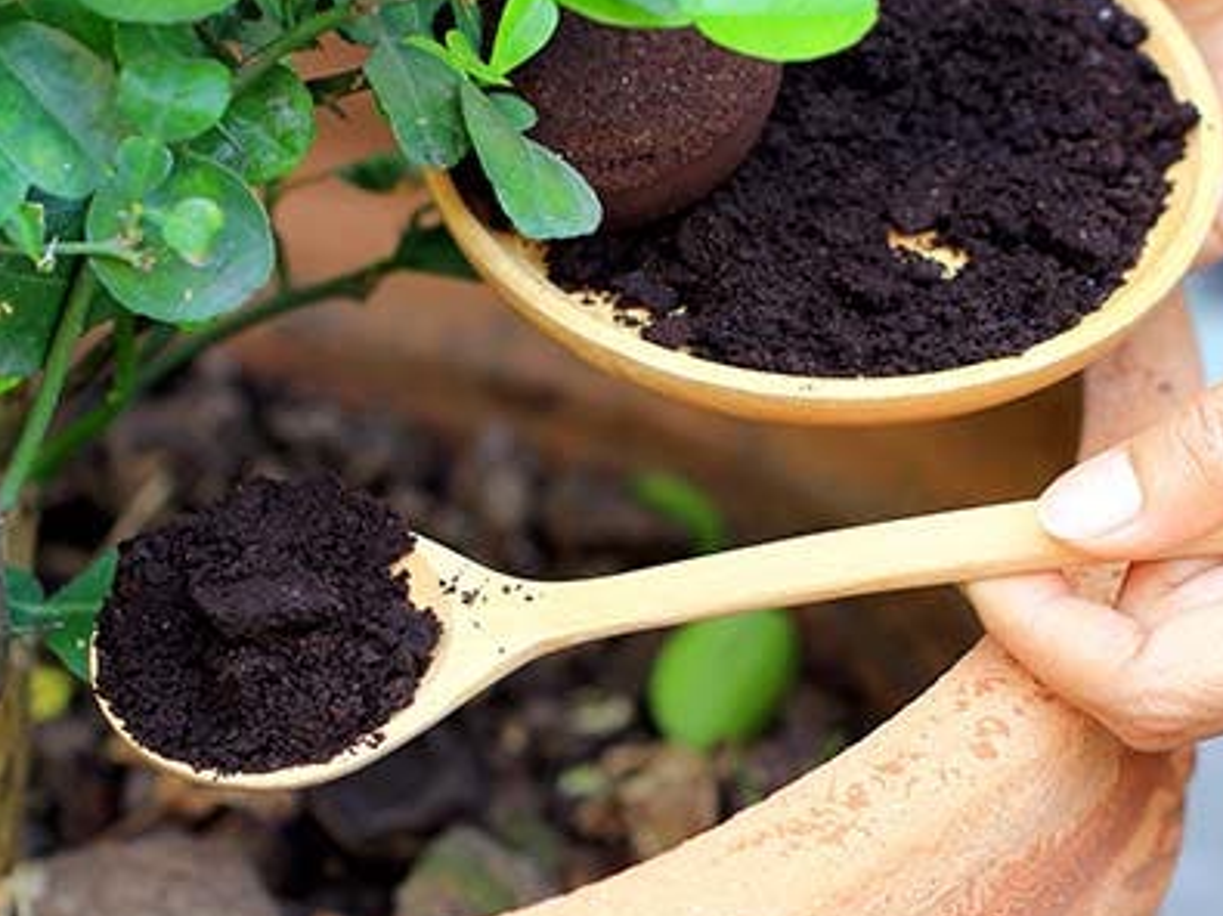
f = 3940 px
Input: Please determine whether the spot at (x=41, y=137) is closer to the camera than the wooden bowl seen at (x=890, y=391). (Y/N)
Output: Y.
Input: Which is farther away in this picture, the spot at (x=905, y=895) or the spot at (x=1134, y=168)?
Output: The spot at (x=1134, y=168) lies farther out.
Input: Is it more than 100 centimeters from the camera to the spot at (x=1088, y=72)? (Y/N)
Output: N.
